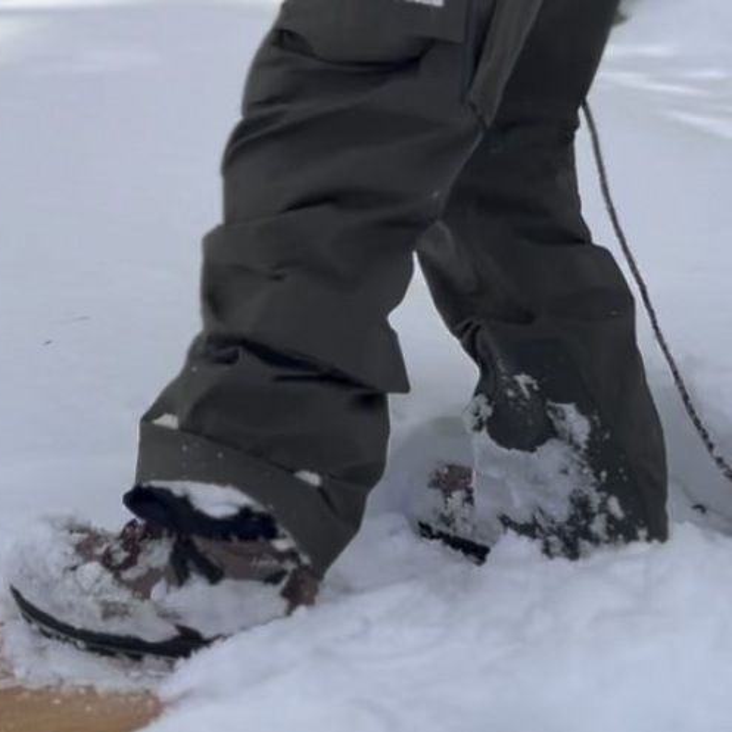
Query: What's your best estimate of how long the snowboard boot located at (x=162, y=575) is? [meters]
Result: 0.28m
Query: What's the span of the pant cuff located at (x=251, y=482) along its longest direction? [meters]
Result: 0.23m
